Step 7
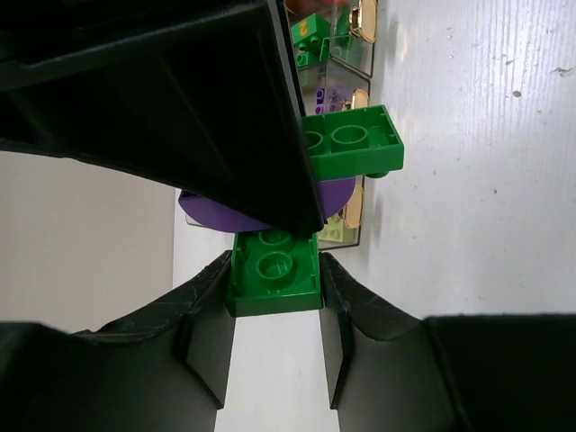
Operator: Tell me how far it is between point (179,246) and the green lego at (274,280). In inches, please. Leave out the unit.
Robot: 19.8
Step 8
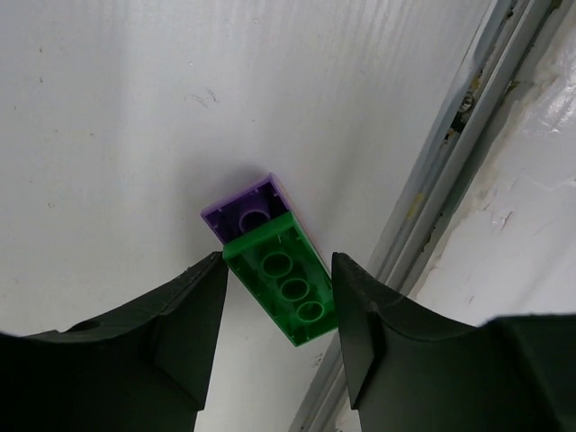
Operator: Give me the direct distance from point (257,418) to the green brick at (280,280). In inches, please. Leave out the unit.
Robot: 6.2
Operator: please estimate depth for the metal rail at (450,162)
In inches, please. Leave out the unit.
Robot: 6.9
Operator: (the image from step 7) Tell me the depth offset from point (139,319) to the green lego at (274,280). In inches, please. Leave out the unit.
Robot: 1.5
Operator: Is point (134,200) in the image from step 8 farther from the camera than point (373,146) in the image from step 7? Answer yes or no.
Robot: yes
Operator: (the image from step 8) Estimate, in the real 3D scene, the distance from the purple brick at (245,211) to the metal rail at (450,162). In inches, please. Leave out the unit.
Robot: 4.2
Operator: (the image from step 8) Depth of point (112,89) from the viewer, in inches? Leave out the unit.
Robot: 5.0
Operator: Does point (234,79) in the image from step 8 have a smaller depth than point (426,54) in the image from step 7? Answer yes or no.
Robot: yes
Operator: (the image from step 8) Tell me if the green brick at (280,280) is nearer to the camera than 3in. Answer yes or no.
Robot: no
